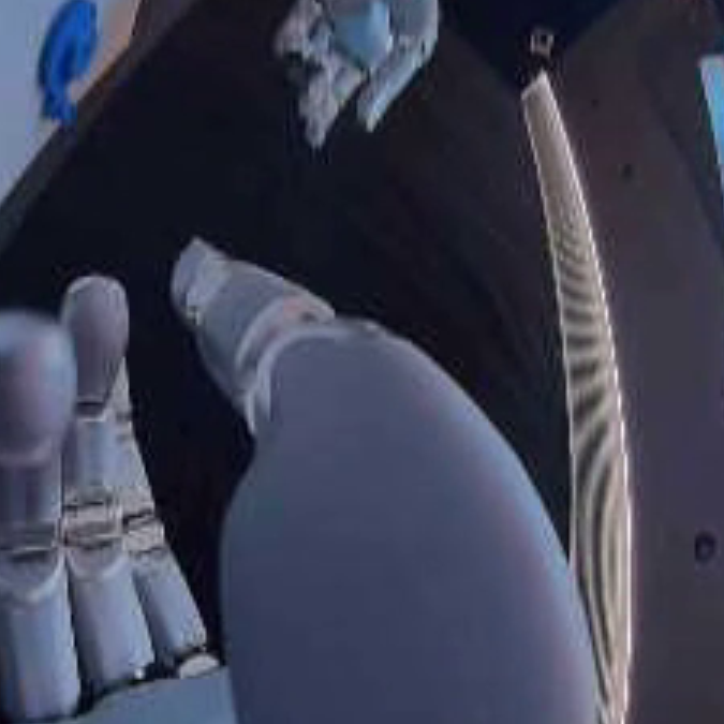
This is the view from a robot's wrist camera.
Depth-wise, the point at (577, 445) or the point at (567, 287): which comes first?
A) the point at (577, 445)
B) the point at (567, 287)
A
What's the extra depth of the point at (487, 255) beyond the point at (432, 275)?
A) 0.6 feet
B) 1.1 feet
B
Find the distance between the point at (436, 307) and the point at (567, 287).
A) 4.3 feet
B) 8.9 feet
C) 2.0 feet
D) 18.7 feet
A
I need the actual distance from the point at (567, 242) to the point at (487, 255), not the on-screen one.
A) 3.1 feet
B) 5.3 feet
A
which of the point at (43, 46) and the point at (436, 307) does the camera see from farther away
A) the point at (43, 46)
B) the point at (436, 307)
B
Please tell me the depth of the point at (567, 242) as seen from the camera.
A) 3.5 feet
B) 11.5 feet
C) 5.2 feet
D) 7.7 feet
D
